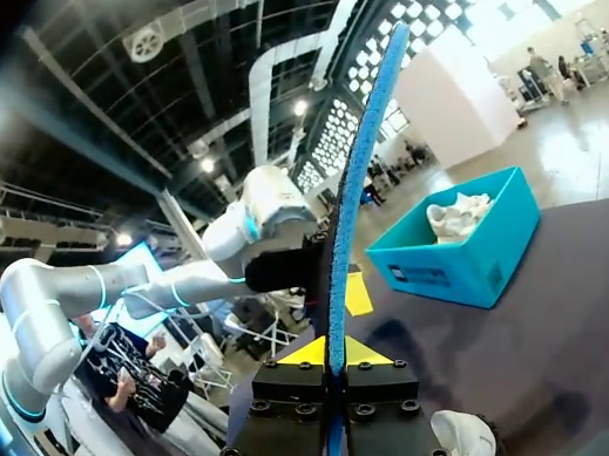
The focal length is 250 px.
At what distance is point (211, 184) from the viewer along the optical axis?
723.9 centimetres

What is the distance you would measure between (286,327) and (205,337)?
1.49 metres

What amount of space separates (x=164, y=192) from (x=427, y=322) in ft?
22.53

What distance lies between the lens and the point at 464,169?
4144mm

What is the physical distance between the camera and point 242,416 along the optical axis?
533 millimetres

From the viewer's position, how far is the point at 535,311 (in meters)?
0.23

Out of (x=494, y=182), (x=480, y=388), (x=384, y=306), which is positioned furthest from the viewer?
(x=384, y=306)

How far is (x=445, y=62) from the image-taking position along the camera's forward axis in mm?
3662

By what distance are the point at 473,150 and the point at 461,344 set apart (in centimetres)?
554.7

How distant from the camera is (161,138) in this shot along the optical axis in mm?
4857

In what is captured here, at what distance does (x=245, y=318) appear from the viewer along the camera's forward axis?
2542mm

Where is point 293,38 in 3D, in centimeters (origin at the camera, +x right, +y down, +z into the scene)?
(-38.9, -414.4, 422.2)

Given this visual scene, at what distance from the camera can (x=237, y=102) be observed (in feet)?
18.11

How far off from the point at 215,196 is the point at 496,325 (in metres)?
8.10

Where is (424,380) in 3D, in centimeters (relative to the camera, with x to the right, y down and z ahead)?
(18.3, 24.0, 30.1)

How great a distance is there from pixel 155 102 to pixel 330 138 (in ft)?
17.20

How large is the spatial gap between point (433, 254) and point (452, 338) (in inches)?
6.07

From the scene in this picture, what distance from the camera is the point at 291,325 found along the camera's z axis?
3.25 meters

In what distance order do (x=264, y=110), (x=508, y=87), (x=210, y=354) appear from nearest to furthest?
(x=210, y=354)
(x=508, y=87)
(x=264, y=110)

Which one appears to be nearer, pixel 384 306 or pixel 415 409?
pixel 415 409

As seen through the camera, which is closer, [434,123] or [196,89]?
[196,89]

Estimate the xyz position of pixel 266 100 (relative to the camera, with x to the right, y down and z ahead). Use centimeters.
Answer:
(-103.5, -325.5, 567.7)
